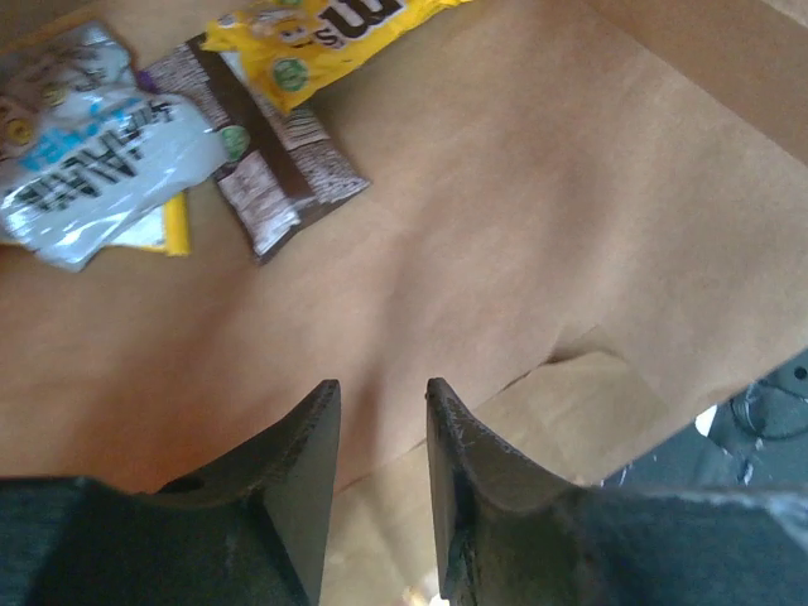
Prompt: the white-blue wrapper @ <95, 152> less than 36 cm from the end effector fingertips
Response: Yes

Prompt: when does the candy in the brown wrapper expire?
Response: Can't tell the expiry date from this photo.

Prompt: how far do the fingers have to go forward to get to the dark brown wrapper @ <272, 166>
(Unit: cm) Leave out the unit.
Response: 11

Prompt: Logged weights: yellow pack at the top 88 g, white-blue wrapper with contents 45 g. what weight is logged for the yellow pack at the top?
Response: The yellow pack at the top is logged at 88 g.

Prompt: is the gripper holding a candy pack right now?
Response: No, nothing between the fingers.

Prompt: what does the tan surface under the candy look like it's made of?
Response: It looks like brown paper or cardboard.

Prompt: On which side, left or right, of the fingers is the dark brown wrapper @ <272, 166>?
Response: left

